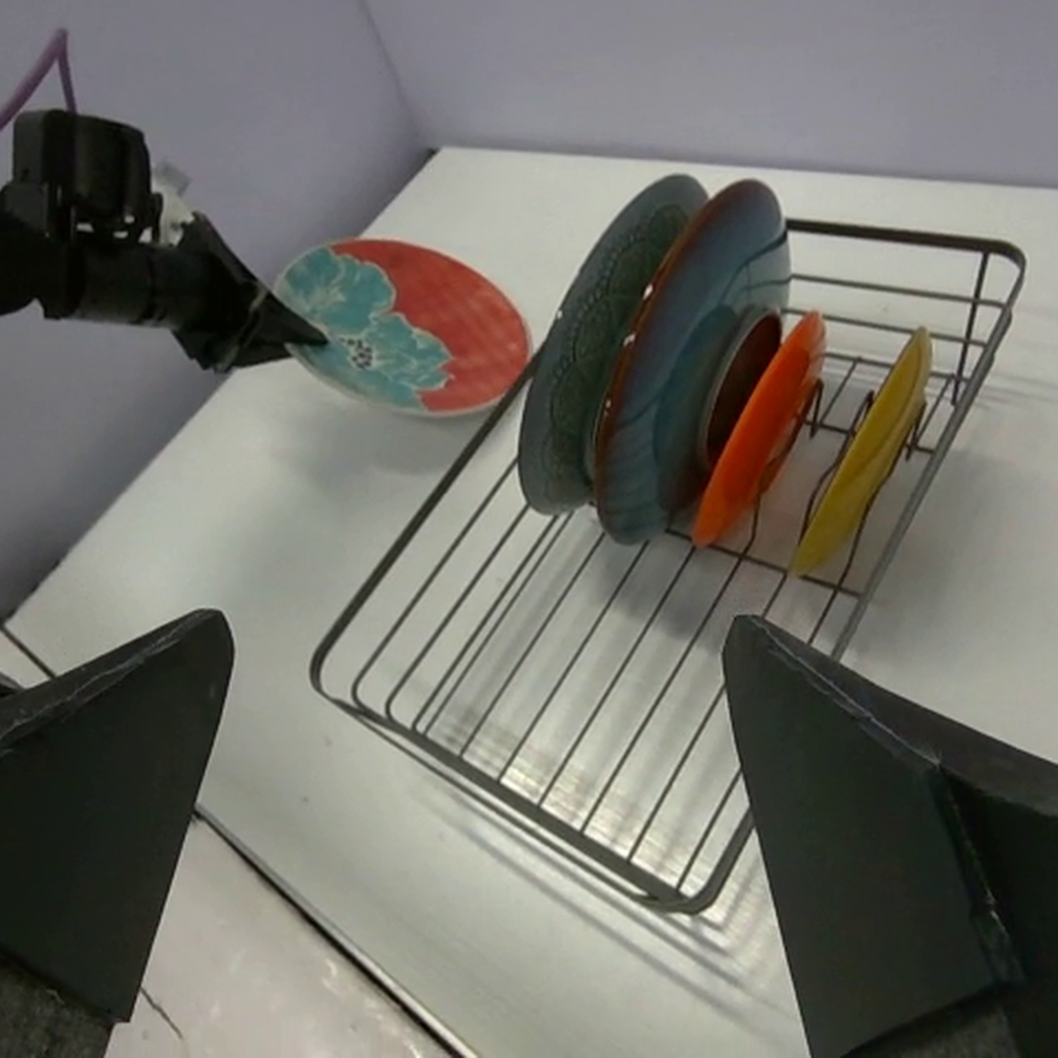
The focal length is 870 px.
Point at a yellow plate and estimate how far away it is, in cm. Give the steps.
Location: (880, 435)
Edge pixels: (811, 569), (930, 343)
Apparent size = √((930 − 811)² + (569 − 343)²) = 255 px
Physical size ≈ 13.0 cm
Depth = focal length × physical size ÷ apparent size = 870 × 13.0 ÷ 255 = 44.4 cm
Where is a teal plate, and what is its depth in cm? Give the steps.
Location: (578, 353)
Edge pixels: (532, 505), (659, 181)
Apparent size = √((659 − 532)² + (505 − 181)²) = 348 px
Physical size ≈ 18.7 cm
Depth = focal length × physical size ÷ apparent size = 870 × 18.7 ÷ 348 = 46.8 cm
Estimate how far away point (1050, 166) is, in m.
0.617
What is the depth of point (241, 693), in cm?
63.7
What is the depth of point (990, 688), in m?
0.449
